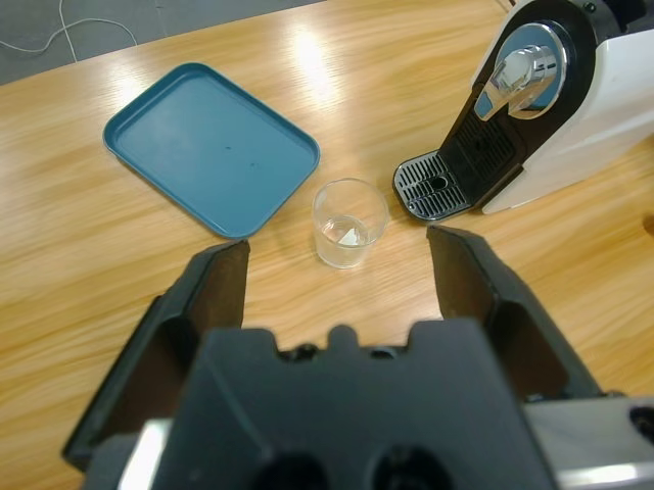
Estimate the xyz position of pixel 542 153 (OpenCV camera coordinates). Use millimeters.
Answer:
(175, -94, 254)

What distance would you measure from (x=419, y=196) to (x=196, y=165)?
27.5 centimetres

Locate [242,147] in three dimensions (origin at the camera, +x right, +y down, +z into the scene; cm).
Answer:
(-11.6, -14.9, 38.6)

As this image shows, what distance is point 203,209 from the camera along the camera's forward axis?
14.12 inches

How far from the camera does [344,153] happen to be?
15.51 inches

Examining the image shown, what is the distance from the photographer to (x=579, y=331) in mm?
345

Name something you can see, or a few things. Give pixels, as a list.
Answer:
- glass [349, 223]

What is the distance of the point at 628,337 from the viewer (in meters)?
0.346

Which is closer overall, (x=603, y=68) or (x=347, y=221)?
(x=603, y=68)

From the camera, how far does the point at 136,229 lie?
34.7 centimetres

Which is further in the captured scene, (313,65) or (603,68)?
(313,65)

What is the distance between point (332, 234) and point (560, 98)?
235mm

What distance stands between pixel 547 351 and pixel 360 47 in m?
0.513

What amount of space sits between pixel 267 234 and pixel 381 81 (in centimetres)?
28.0

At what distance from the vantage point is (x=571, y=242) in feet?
1.239

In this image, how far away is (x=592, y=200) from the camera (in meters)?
0.397

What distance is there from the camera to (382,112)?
41.7 centimetres

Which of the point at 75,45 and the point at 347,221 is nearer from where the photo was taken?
the point at 347,221
